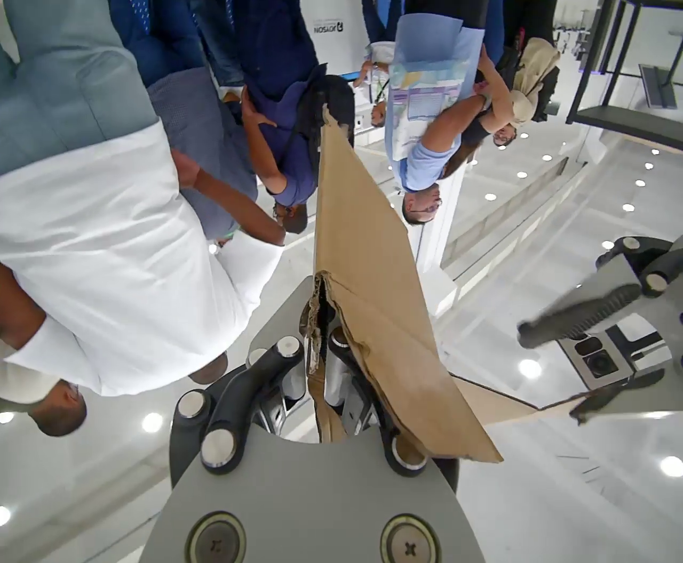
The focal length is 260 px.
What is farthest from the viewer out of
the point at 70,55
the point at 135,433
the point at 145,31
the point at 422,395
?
the point at 135,433

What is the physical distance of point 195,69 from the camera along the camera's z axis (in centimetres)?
93.6

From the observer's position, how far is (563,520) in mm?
1944

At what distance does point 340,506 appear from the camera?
2.05 inches

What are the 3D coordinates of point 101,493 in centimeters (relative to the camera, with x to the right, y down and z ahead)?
(-237.9, 234.3, 248.4)

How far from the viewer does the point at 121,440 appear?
2.666 metres

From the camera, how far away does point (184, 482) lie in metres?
0.054

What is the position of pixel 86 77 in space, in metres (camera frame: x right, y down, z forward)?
(-0.424, -0.351, 0.413)

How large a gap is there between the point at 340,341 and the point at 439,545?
0.055 m

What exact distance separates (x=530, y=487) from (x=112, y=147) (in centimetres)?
368.3

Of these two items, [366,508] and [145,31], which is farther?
[145,31]

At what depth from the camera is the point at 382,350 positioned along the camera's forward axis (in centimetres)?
8.2

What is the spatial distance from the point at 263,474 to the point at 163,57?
1307mm

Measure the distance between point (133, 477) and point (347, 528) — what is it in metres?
3.941

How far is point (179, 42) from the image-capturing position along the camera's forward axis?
0.896m

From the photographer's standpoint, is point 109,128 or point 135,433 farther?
point 135,433

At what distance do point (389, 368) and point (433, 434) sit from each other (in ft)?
0.068

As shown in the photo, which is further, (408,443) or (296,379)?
(296,379)

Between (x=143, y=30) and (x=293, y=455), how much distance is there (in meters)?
1.326

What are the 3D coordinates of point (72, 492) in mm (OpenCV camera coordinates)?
(-2678, 2320, 2412)

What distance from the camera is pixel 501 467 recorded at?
2.337m

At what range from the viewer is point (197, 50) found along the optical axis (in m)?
0.950

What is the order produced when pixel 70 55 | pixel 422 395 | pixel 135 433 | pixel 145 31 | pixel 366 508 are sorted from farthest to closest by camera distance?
pixel 135 433 > pixel 145 31 > pixel 70 55 > pixel 422 395 > pixel 366 508
